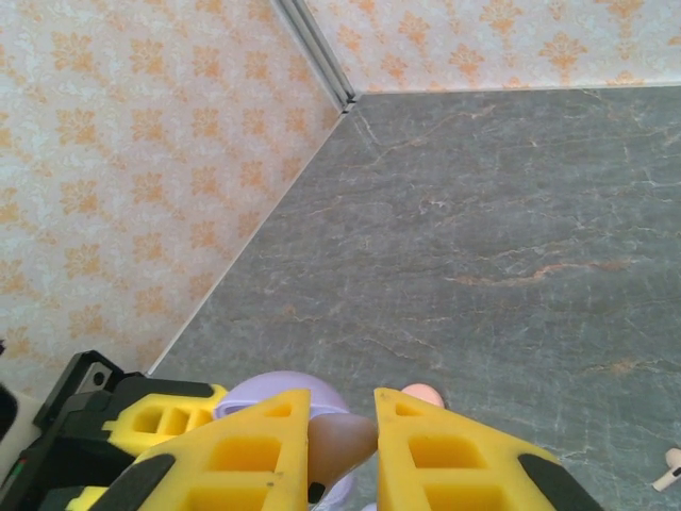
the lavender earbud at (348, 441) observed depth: 9.1 centimetres
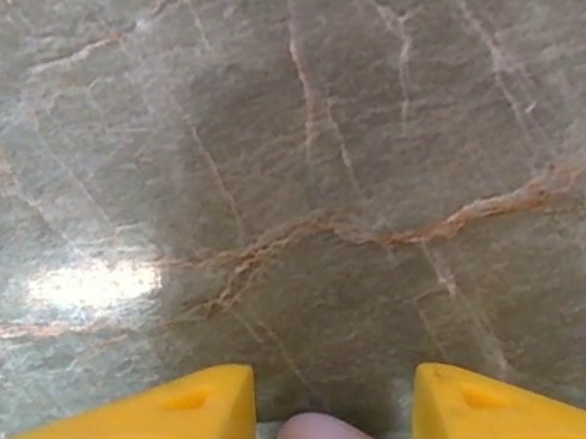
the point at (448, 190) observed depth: 8.0 centimetres
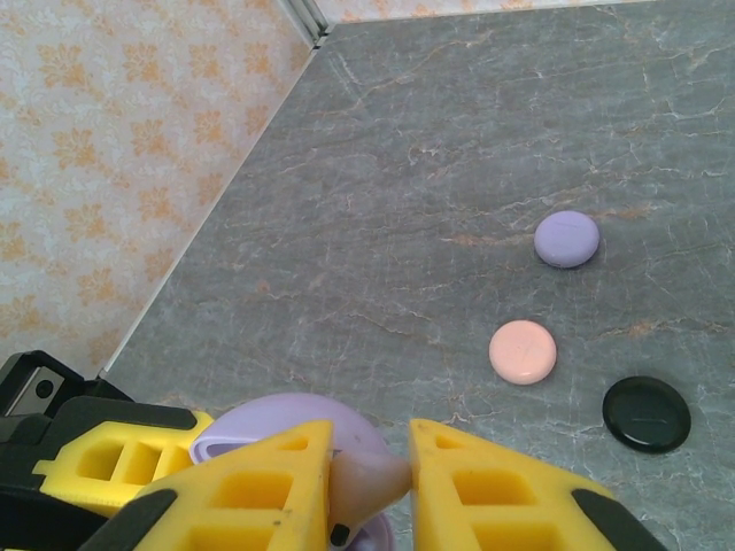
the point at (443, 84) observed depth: 53.8 centimetres
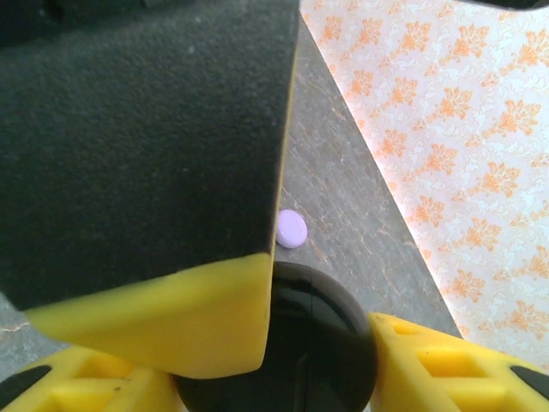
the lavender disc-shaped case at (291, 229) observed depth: 40.7 centimetres
